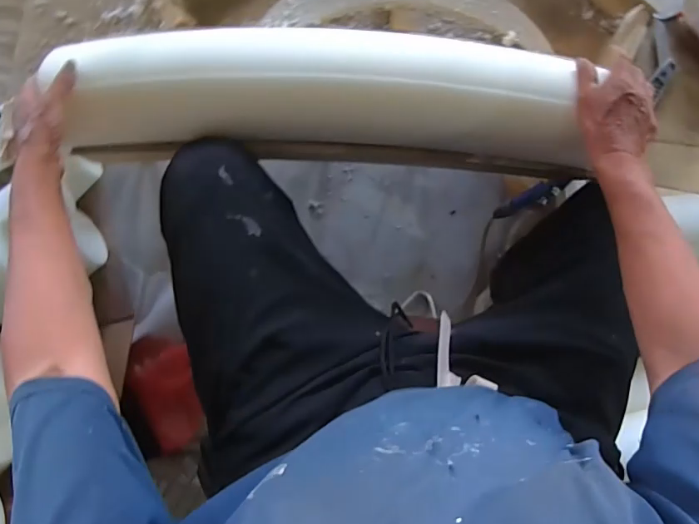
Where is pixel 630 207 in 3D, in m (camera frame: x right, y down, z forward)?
(0.261, -0.055, 0.430)

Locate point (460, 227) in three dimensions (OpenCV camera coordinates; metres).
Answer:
(0.231, -0.074, 1.059)

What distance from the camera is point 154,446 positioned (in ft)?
3.42

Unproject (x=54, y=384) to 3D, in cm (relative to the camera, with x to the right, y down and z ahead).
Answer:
(-22.3, 8.5, 33.1)

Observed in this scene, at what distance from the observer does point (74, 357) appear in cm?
35.4

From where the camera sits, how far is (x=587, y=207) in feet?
1.92

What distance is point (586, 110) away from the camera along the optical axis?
481 millimetres

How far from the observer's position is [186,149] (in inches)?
20.79

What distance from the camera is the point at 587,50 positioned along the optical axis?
647mm

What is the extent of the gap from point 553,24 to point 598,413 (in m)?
0.54

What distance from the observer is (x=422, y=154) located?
58.3 cm

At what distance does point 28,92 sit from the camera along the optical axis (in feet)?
1.60

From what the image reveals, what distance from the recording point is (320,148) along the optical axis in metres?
0.57
